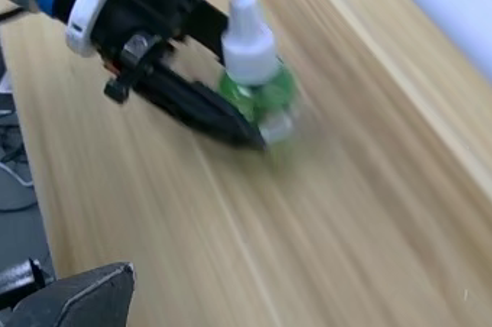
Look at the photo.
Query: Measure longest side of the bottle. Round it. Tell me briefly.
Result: 0.07 m.
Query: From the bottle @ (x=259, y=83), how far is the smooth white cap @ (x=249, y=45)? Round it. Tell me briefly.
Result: roughly 0.02 m
